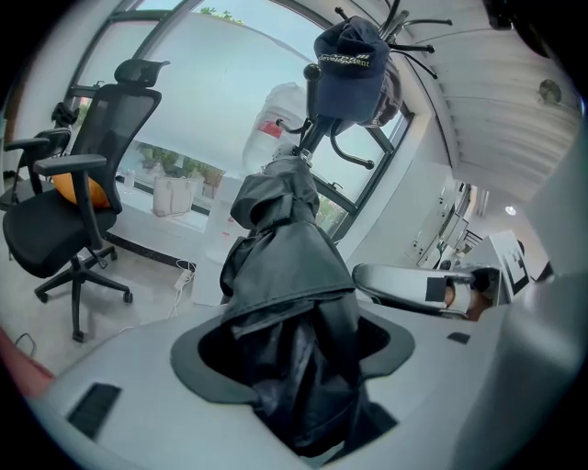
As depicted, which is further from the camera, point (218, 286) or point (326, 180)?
point (326, 180)

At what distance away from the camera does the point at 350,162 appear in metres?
1.238

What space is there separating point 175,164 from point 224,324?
1.331 metres

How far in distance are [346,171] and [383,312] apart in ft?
4.789

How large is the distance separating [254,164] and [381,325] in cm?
64.0

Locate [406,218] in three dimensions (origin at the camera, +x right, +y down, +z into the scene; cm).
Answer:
(97.6, -14.1, 100.5)

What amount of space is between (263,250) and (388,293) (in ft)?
0.346

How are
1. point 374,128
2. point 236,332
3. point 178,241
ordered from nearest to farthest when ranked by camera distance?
1. point 236,332
2. point 178,241
3. point 374,128

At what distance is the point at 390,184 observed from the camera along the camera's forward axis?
1221mm

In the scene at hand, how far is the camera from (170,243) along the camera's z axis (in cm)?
75.6

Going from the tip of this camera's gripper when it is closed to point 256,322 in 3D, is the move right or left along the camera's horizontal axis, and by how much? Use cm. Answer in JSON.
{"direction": "left", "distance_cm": 2.8}

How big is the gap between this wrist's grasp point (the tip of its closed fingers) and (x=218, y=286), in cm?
76.6

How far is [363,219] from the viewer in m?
1.417

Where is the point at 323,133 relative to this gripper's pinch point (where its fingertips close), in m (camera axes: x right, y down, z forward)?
(0.048, -0.243, 0.113)

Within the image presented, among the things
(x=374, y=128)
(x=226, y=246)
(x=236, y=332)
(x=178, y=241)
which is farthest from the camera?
(x=374, y=128)

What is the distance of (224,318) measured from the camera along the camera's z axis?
71 millimetres

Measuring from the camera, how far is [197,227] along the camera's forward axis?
80.2 centimetres

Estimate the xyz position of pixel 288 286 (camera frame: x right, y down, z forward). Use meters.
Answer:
(-0.003, 0.029, 0.073)

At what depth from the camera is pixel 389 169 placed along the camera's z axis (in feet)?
4.211

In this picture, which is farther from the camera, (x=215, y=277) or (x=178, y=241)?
(x=178, y=241)

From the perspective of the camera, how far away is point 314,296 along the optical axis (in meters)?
0.070

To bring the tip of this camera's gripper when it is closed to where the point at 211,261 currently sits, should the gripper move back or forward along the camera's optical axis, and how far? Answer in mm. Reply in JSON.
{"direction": "forward", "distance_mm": 494}

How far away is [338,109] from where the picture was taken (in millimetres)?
172

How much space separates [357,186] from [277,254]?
1580 mm

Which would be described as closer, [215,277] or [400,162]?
[215,277]

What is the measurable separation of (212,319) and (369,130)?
1688 millimetres

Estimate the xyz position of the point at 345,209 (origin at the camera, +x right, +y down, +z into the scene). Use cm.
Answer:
(58.8, -27.9, 150.4)
